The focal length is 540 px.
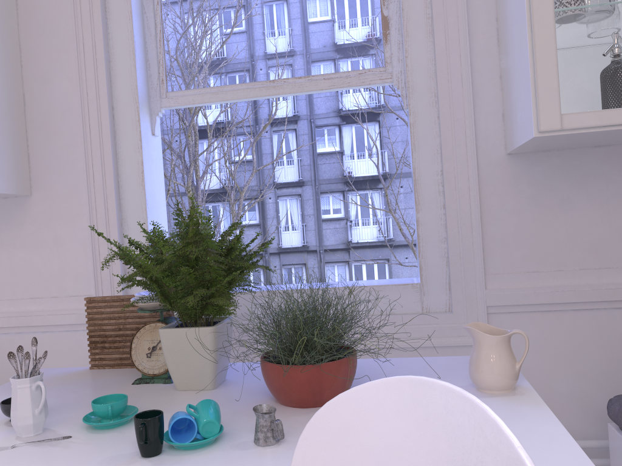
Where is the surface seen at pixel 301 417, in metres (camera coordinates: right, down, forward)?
(-0.02, 0.41, 1.19)

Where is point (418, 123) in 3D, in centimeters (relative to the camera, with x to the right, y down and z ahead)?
(38, -39, 192)

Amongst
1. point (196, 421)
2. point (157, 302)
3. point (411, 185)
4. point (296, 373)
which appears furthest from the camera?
point (411, 185)

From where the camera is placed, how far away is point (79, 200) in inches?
82.5

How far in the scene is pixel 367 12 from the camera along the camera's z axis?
205 centimetres

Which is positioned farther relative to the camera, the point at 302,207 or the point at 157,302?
the point at 302,207

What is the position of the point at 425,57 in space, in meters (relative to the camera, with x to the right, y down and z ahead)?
(0.41, -0.62, 1.91)

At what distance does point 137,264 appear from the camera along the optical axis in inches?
54.7

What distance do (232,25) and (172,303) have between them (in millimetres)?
1222

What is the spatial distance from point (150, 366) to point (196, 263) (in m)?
0.37

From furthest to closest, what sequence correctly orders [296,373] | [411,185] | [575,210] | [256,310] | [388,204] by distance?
[411,185] > [388,204] > [256,310] > [575,210] > [296,373]

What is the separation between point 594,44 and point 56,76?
1870 mm

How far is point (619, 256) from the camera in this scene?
1.79 metres

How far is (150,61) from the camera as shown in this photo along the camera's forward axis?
217cm

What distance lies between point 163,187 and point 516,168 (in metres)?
1.38

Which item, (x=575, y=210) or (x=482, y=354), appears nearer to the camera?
(x=482, y=354)

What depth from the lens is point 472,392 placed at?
1.27m

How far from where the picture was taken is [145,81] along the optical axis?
84.7 inches

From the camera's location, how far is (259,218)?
542cm

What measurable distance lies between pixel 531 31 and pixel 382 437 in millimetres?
1209

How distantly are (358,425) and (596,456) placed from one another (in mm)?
1495

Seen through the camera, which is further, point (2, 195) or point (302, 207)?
point (302, 207)

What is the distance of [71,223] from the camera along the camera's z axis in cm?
210
